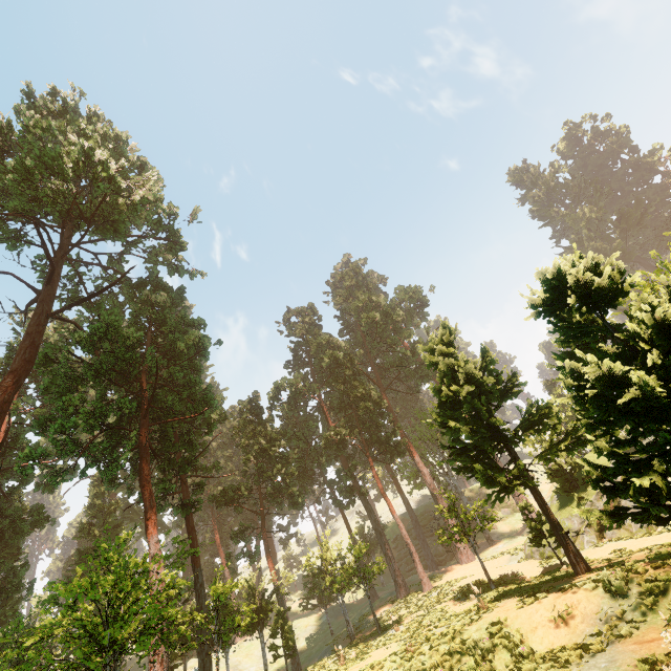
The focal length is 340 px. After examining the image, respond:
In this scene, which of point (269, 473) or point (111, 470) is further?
point (269, 473)

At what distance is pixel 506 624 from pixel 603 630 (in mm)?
2829

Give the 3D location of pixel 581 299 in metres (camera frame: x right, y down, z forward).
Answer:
(3.79, -0.56, 5.17)

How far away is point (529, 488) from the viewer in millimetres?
13656

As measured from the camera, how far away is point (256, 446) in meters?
31.9

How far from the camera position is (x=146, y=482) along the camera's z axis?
60.2 ft

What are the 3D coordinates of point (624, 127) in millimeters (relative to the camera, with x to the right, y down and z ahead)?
(59889, -43150, 69562)

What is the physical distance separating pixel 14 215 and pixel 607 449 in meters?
34.3

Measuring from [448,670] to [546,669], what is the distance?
9.59ft

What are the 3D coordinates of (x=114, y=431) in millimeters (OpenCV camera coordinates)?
(-15479, 6728, 23531)

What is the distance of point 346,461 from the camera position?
119ft

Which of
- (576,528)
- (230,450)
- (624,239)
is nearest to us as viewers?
(576,528)

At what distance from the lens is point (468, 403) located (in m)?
14.9

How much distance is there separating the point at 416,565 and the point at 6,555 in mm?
44271

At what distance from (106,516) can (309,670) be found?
35.9 metres

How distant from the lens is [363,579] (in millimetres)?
22672

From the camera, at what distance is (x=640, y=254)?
68375 mm

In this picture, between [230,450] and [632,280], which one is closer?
[632,280]

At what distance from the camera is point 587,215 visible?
6919 centimetres

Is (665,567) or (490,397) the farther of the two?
(490,397)

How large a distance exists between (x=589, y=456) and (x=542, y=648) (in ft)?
77.1

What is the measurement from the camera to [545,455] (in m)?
12.5

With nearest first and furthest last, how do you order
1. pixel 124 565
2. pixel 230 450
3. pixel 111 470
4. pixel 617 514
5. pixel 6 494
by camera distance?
1. pixel 617 514
2. pixel 124 565
3. pixel 111 470
4. pixel 6 494
5. pixel 230 450
